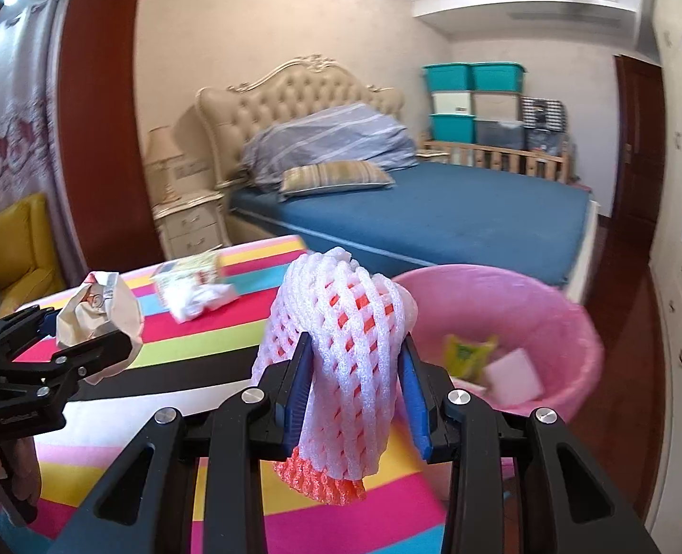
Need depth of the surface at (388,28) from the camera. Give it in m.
2.332 m

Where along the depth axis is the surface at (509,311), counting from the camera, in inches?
12.9 in

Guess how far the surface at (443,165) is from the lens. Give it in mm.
2067 mm

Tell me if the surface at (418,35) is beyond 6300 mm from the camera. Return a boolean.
false

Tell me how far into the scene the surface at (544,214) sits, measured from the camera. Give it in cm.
97.3 cm

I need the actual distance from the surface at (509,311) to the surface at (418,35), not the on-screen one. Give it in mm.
3861 mm

